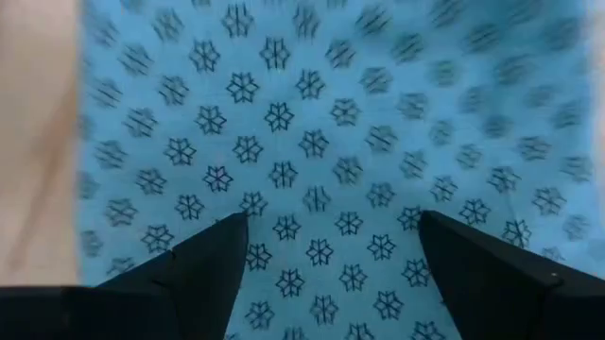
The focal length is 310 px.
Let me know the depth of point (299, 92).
The camera is separated from point (299, 92) by 11 centimetres.
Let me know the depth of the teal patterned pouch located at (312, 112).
The camera is separated from the teal patterned pouch located at (312, 112) by 11 centimetres.
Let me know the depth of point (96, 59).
The camera is separated from point (96, 59) by 10 centimetres.
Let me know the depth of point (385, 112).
The camera is separated from point (385, 112) by 11 centimetres.
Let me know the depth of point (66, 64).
The camera is separated from point (66, 64) by 12 centimetres.
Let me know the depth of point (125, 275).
The camera is separated from point (125, 275) by 6 centimetres.
